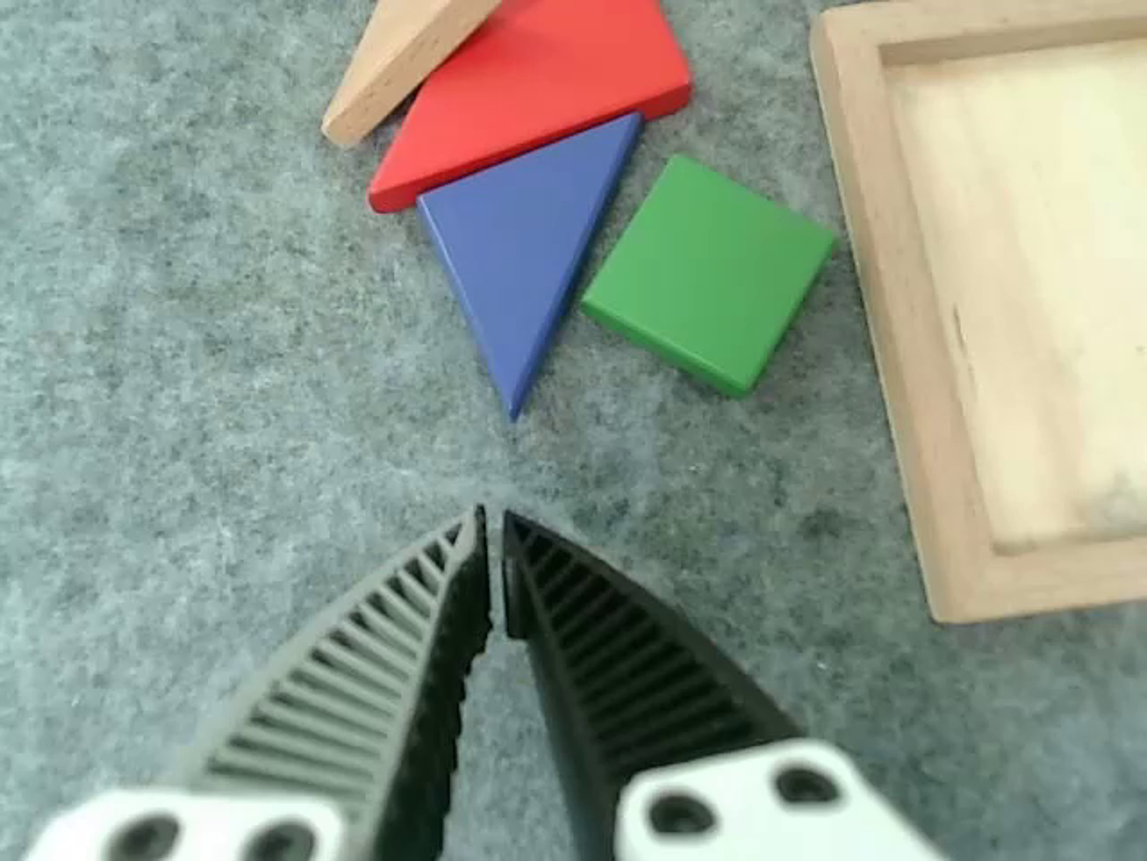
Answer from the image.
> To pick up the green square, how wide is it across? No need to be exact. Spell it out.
Three centimetres.
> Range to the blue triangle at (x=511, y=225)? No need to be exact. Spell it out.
Fifteen centimetres.
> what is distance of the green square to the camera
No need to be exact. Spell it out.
Fifteen centimetres.
